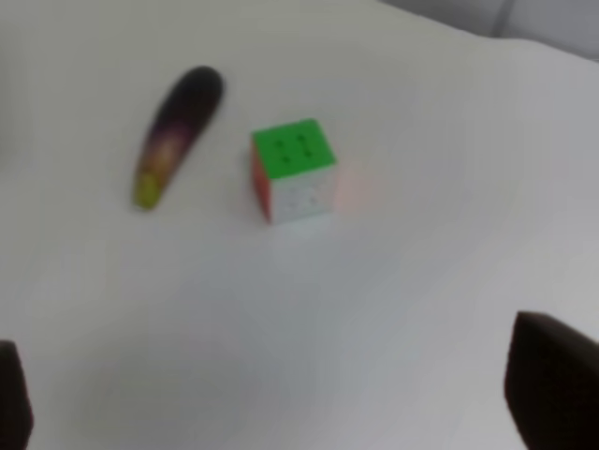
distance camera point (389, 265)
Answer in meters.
I'd say 0.432 m.
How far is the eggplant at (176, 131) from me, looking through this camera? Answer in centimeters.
46.8 cm, roughly.
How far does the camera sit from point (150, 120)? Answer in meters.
Maybe 0.518 m.
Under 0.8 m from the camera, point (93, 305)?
Yes
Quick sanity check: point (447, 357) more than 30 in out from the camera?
No
